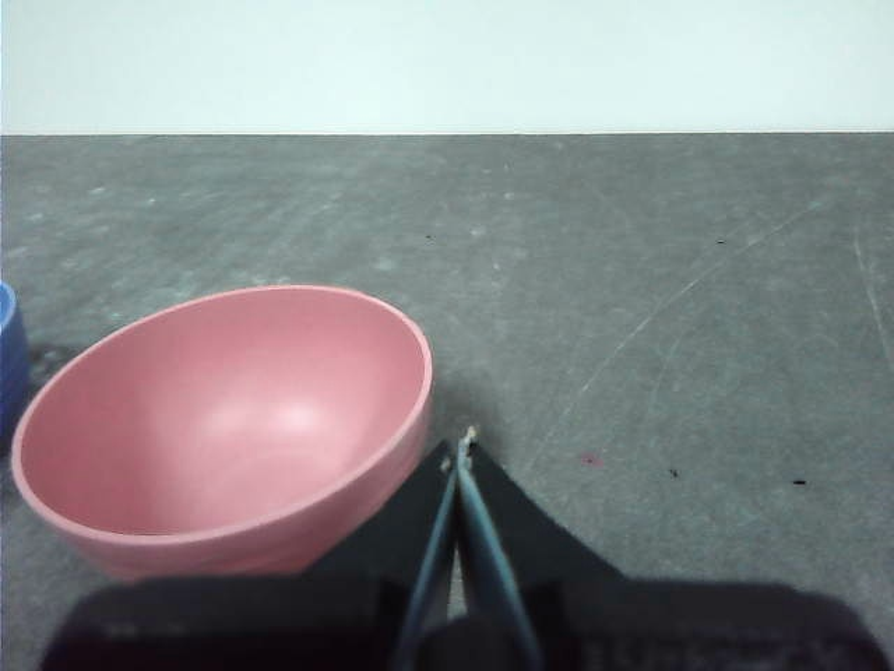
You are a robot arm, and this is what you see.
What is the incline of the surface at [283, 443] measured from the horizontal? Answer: 29°
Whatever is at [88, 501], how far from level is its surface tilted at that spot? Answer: 63°
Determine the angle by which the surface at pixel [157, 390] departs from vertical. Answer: 24°
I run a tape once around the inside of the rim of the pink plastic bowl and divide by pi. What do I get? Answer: 14.7 cm
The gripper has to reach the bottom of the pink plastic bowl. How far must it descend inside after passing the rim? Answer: 7.2 cm
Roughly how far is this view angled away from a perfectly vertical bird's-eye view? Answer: 56°
